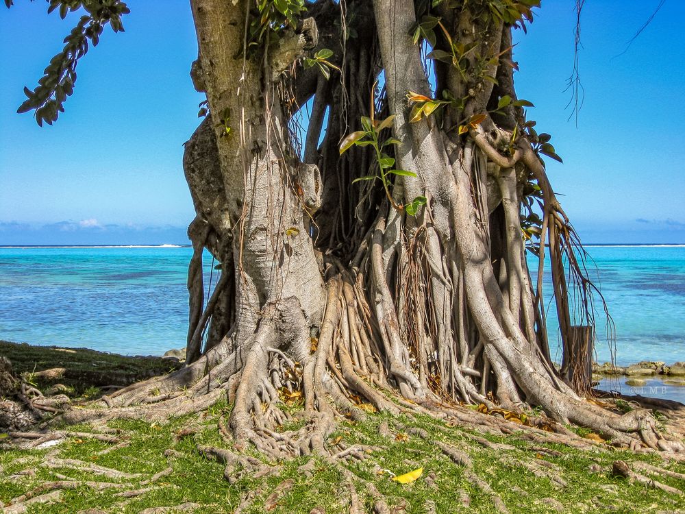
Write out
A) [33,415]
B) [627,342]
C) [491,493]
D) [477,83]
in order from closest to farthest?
[491,493], [33,415], [477,83], [627,342]

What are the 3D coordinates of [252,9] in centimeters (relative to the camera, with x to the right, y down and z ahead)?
(-53, -145, 368)

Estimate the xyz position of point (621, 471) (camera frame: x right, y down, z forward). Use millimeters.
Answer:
(1252, 963, 2809)

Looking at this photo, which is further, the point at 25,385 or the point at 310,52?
the point at 310,52

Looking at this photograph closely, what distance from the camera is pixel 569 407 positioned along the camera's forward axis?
12.1 feet

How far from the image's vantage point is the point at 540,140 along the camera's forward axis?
181 inches

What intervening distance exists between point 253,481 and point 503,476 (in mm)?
1089

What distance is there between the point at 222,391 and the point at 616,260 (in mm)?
41289

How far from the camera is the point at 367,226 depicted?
15.9 feet

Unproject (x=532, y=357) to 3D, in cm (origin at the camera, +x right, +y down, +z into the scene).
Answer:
(123, 65, 406)

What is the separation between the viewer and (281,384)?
12.8 ft

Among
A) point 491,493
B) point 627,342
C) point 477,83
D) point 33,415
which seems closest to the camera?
point 491,493

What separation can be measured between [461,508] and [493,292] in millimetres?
1967

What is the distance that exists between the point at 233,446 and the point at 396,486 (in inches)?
34.1

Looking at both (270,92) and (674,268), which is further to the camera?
(674,268)

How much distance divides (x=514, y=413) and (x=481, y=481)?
1.19 metres

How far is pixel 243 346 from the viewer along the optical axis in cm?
395

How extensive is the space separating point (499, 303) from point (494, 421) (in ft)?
2.96

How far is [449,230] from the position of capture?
418 cm

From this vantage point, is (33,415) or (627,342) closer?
(33,415)

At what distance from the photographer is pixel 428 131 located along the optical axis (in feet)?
13.6

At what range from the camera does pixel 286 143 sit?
4070 mm

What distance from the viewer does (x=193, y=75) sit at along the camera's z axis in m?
4.10
